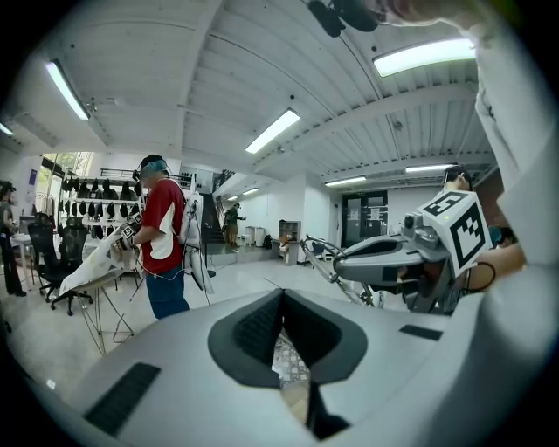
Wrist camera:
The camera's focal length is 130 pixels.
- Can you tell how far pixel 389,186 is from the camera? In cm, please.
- Approximately 341.8 centimeters.
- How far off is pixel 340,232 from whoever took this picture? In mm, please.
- Approximately 4899 millimeters.
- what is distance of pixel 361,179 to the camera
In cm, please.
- Approximately 280.8 centimeters.
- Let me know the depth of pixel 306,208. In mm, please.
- Approximately 3708 millimeters.
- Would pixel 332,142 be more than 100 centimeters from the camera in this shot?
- Yes.
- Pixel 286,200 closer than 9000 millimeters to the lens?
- Yes.
